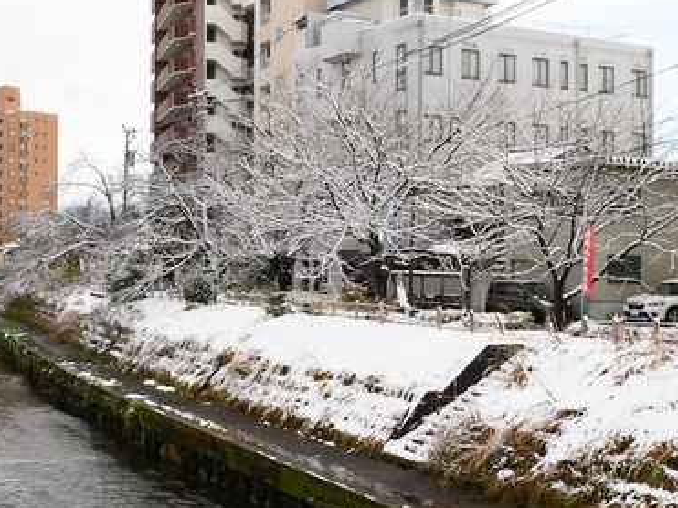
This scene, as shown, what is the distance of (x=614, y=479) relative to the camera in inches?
378

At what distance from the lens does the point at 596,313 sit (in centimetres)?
2842

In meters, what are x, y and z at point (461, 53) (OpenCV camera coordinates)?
(4.41, -7.30, 37.04)

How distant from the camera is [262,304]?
906 inches

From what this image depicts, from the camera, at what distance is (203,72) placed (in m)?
48.7

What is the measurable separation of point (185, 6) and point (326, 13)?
45.6ft

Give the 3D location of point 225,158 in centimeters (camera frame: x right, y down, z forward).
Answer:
(-354, -300, 3076)

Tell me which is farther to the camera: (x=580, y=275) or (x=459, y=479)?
(x=580, y=275)

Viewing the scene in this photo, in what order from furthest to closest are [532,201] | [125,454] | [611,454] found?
[532,201] > [125,454] > [611,454]

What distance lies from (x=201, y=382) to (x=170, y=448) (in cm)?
321

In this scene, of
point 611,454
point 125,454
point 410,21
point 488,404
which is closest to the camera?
point 611,454

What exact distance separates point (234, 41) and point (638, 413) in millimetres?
42443

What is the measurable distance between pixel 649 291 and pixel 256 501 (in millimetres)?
19473

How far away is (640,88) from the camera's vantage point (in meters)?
42.7

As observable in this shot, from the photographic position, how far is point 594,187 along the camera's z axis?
20.6 m

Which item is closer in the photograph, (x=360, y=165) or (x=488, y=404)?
(x=488, y=404)

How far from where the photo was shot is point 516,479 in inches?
413

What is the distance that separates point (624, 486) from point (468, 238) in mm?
15279

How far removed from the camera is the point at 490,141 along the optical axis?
24.3 meters

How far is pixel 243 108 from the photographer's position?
47852 mm

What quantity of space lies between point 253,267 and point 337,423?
14362 millimetres

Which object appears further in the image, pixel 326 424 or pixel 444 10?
pixel 444 10

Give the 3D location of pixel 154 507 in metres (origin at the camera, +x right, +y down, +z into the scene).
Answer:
(-2.45, 3.38, 12.97)
